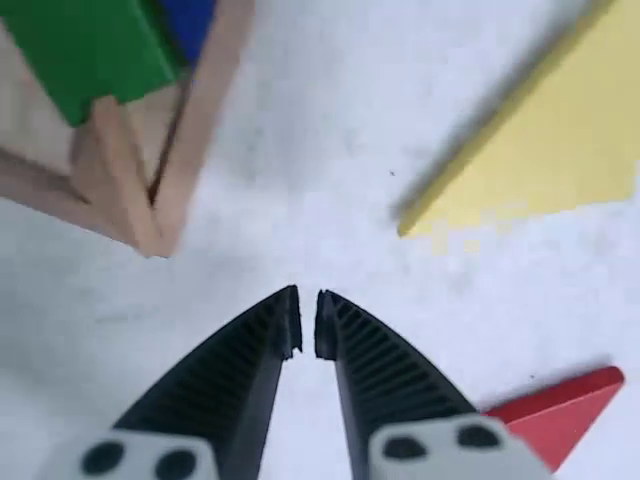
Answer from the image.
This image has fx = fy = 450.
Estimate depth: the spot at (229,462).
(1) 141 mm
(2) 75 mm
(2)
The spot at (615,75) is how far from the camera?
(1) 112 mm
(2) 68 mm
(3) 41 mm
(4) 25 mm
(1)
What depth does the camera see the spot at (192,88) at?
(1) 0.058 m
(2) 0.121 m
(2)
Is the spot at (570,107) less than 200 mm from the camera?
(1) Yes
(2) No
(1)
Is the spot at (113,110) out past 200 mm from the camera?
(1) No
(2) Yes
(1)
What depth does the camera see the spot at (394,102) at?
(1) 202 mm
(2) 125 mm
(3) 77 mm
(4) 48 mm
(2)
